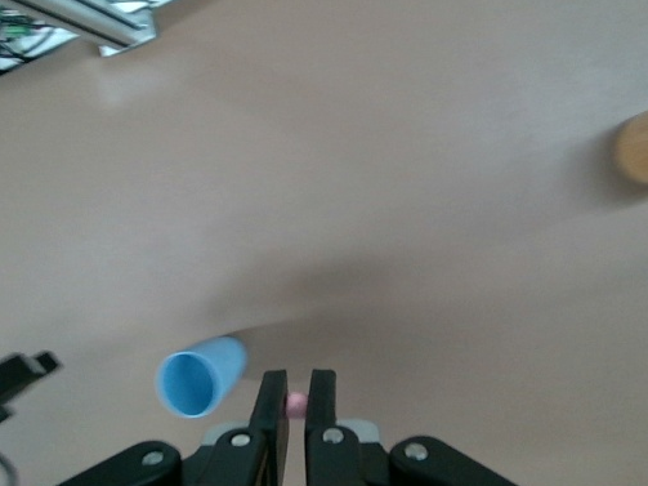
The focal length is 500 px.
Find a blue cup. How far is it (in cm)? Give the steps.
Pixel: (195, 378)
Edge pixels: (159, 396), (245, 362)
Size in the image = √((245 - 159)² + (396 - 362)²) = 92 px
Real size ≈ 11.0 cm
Distance = focal length × real size / size in the image = 500 × 11.0 / 92 = 59.8 cm
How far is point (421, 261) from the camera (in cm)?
60.0
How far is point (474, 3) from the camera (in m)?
0.566
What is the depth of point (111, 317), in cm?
71.1
